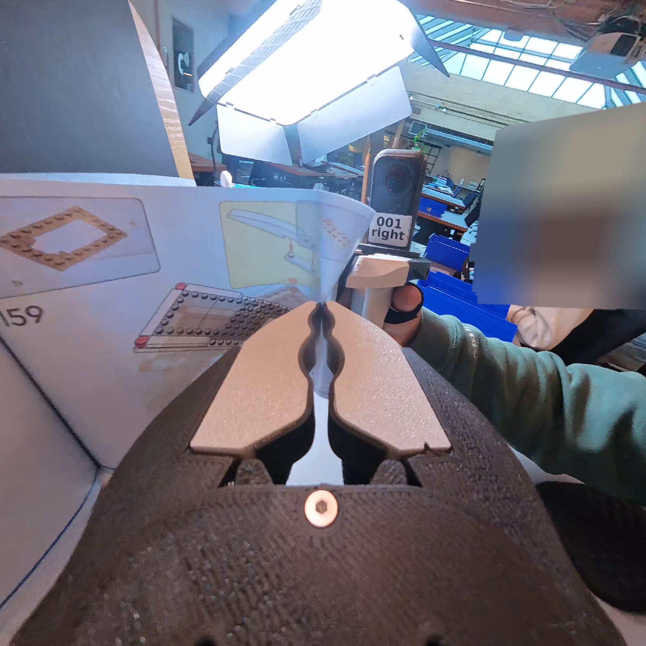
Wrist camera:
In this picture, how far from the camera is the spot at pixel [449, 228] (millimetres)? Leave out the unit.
2821

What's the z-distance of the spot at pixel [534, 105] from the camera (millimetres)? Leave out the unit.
4865

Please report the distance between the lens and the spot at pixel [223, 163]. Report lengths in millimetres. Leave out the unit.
502

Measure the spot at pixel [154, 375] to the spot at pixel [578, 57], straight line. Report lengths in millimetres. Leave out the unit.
5322

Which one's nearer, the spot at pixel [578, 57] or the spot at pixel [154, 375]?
spot at pixel [154, 375]

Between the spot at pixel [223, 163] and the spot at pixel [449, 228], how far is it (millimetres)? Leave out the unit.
2844

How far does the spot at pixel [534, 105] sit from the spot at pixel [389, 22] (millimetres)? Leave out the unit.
6836

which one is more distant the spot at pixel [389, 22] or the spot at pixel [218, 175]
spot at pixel [218, 175]

